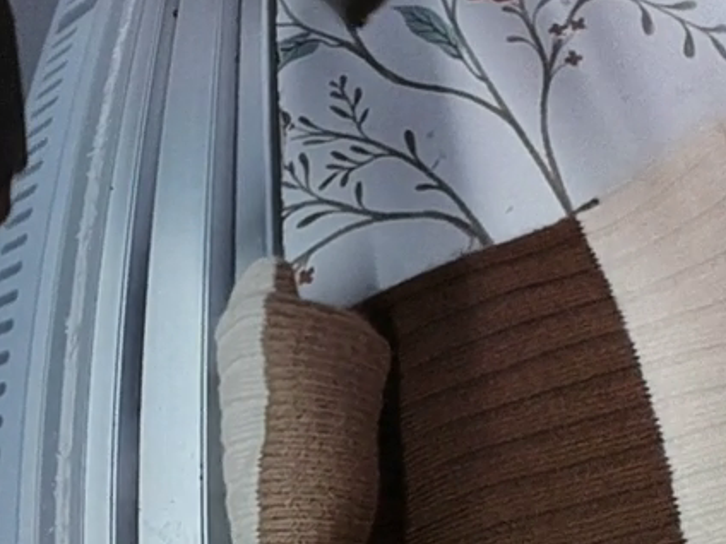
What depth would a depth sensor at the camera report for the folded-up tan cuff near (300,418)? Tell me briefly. Somewhere near 8.8 cm.
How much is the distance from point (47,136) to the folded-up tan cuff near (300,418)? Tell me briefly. 18.1 cm
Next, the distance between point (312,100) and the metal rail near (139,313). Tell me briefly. ~7.4 cm
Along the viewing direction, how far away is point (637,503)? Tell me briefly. Approximately 7.9 cm.
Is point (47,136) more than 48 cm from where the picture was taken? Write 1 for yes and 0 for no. 0
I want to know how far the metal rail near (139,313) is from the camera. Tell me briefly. Somewhere near 14.9 cm.
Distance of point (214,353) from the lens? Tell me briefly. Looks like 13.3 cm.
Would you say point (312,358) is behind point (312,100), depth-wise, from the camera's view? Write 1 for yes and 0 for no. 0
